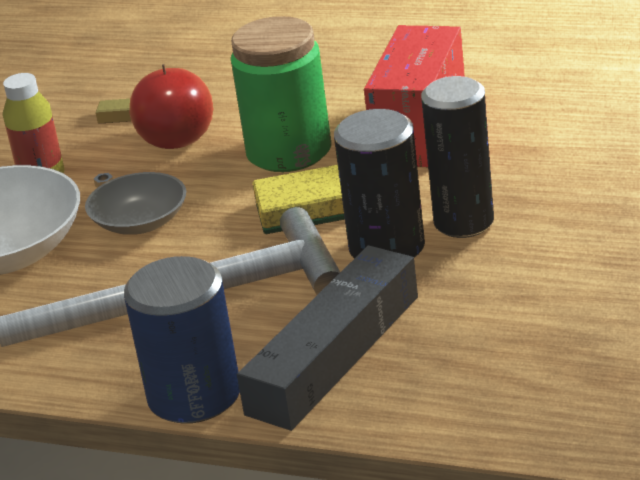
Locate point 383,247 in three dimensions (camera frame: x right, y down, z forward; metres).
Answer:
(0.053, 0.006, 1.455)

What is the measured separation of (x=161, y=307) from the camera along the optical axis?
1.266m

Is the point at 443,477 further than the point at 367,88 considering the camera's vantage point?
No

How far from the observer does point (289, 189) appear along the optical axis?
1548 millimetres

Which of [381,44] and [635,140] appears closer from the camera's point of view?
[635,140]

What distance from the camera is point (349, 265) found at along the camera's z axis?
1406mm

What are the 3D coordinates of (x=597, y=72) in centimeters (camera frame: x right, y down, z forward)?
(27.5, -16.6, 171.6)

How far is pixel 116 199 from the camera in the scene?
1599 millimetres

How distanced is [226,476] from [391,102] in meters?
1.117

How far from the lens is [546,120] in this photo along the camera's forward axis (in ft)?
5.409

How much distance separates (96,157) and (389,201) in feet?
1.253

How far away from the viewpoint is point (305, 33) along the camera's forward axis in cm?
157.8

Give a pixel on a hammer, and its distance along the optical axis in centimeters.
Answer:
(232,269), 145.7 centimeters

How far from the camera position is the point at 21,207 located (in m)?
1.602

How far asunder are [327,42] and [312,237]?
42.1 cm

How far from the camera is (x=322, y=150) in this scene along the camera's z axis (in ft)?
5.330

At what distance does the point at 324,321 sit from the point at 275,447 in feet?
0.366

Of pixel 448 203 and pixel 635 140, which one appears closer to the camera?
pixel 448 203

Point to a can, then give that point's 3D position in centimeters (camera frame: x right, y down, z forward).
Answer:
[183,339], at (-10.1, 7.3, 127.7)
